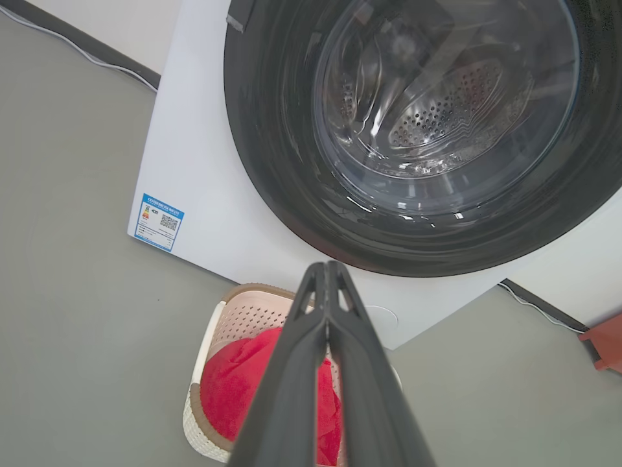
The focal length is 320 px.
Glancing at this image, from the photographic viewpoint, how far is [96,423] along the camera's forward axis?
40.3 centimetres

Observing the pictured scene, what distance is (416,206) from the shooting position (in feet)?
1.45

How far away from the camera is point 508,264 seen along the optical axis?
0.49 metres

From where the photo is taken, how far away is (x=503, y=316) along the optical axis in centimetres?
103.9

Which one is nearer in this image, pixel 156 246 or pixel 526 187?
pixel 526 187

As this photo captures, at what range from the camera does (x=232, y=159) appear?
44.0 cm

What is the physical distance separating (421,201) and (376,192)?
67 millimetres

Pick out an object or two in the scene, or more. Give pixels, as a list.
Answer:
- basket (205,363)

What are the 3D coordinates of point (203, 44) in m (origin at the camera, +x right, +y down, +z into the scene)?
(-0.121, -0.212, 0.349)

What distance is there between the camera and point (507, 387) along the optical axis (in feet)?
2.77

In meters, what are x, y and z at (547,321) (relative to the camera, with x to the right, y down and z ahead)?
(0.926, 0.346, 1.169)

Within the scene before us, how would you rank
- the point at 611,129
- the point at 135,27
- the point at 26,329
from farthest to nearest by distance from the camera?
the point at 135,27 > the point at 26,329 > the point at 611,129

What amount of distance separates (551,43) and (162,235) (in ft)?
1.98

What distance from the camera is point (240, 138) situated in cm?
38.9

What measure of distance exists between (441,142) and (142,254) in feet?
1.74

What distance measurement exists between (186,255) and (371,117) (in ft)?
1.33

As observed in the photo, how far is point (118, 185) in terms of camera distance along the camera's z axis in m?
0.66

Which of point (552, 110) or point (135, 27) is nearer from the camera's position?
point (552, 110)
